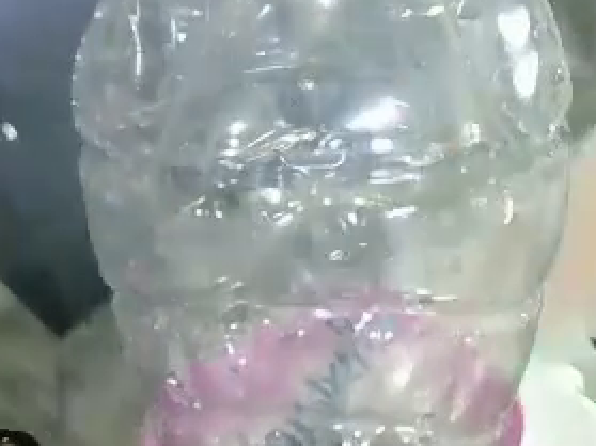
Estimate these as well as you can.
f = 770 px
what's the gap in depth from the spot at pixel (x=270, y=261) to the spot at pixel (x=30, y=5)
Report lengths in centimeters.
16.1 cm
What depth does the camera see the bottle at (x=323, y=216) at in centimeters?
8.6 cm
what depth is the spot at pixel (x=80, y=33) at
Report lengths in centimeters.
25.9 cm
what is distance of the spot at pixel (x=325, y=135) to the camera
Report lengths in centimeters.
8.6 cm
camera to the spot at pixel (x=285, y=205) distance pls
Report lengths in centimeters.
8.6 cm
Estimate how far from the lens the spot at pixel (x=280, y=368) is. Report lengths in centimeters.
8.9 cm
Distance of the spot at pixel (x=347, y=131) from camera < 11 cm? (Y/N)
Y
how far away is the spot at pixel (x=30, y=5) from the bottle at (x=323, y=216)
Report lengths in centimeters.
20.2 cm
